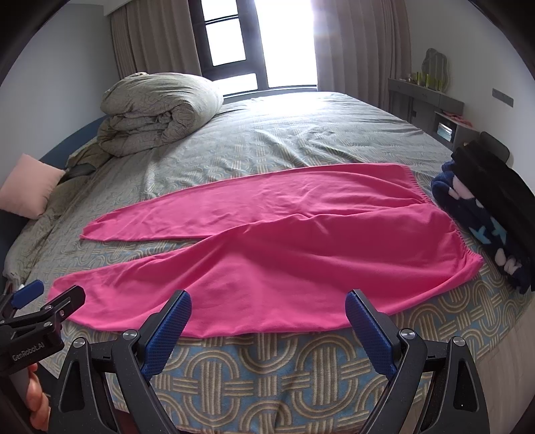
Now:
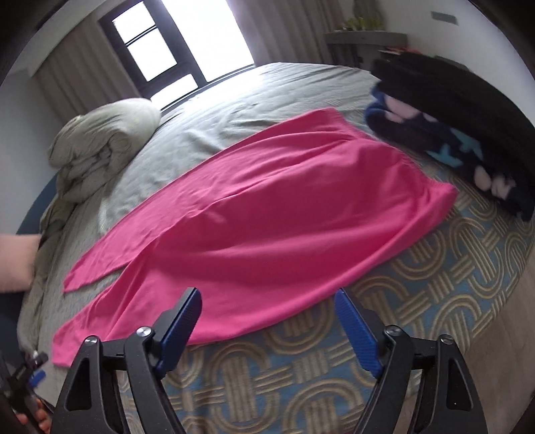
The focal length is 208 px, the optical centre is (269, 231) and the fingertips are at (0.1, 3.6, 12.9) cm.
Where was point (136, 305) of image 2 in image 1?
[211, 282]
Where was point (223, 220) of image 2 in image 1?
[328, 233]
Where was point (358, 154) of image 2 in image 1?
[430, 216]
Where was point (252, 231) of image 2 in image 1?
[350, 249]
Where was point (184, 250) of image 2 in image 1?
[282, 246]
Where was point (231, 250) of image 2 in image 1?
[329, 259]
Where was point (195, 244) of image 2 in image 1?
[295, 244]
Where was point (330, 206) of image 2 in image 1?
[408, 248]
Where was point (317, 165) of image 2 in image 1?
[404, 215]
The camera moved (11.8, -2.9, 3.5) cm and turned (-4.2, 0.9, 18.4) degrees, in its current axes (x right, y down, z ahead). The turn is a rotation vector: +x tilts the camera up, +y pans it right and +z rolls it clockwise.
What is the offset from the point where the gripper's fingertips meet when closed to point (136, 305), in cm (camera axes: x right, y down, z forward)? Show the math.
In image 1: (211, 282)
Lens distortion: too large to triangulate
Depth ≈ 21.8 cm
Right of the camera ≈ -17.4 cm
Down from the camera ≈ 9.6 cm
From the fingertips = (right, down, depth) - fingertips = (-17.4, 9.6, 21.8) - (0.1, 3.6, 12.9) = (-17.5, 6.0, 8.9) cm
If I closed now, would that point be between the fingertips? no
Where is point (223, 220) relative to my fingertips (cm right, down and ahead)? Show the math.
In image 1: (328, 233)
Lens distortion: small
With the camera's turn undone = (328, 233) rotated by (4.2, -0.9, -18.4) degrees = (320, 200)
Disparity in x = 320 - 223 = 97 px
Pixels from centre = 320 - 269 = 51 px
Depth = (focal length * move right - pixels from centre * move ahead) / disparity = (208 * 11.8 - 51 * 3.5) / 97 = (2454.4 - 178.5) / 97 = 2275.9 / 97 = 23.5 cm
Right of the camera = (x - centre x) * depth / focal length = (223 - 269) * 23.5 / 208 = -5.2 cm
Down from the camera = (y - centre y) * depth / focal length = (220 - 231) * 23.5 / 208 = -1.2 cm
From the fingertips = (right, down, depth) - fingertips = (-5.2, -1.2, 23.5) - (0.1, 3.6, 12.9) = (-5.3, -4.8, 10.6) cm
If I closed now, would that point be between the fingertips? no
